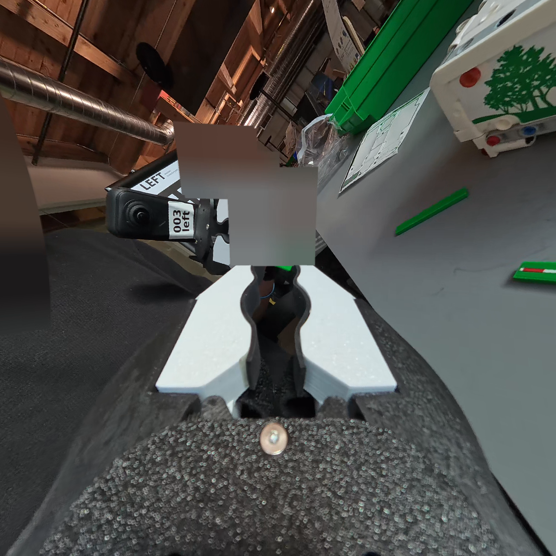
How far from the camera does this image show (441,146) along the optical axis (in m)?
0.20

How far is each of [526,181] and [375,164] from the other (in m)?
0.23

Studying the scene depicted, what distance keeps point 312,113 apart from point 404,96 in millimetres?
2991

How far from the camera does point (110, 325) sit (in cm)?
22.9

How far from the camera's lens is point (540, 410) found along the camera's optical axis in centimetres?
6.8

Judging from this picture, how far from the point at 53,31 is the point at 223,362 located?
11.836ft

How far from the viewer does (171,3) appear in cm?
298.0

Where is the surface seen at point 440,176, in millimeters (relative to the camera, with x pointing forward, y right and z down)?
(180, 125, -78)

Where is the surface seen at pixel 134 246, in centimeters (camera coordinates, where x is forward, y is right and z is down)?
(36.4, -22.3, -4.9)

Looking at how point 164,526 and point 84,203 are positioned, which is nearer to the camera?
point 164,526

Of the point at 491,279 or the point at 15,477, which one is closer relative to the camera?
the point at 491,279

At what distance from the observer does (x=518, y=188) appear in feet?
0.38

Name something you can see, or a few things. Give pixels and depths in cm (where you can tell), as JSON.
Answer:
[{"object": "instruction sheet", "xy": [385, 144], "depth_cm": 33.2}, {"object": "plastic bag", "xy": [325, 144], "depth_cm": 60.2}, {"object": "green bin", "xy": [391, 57], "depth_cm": 43.1}, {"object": "green plate", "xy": [283, 267]}]

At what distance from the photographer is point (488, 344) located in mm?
88

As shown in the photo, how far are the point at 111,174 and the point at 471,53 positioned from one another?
4.51 m

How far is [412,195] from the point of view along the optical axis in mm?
199

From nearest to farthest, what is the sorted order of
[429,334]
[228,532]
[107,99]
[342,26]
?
1. [228,532]
2. [429,334]
3. [342,26]
4. [107,99]

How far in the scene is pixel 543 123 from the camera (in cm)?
11.1
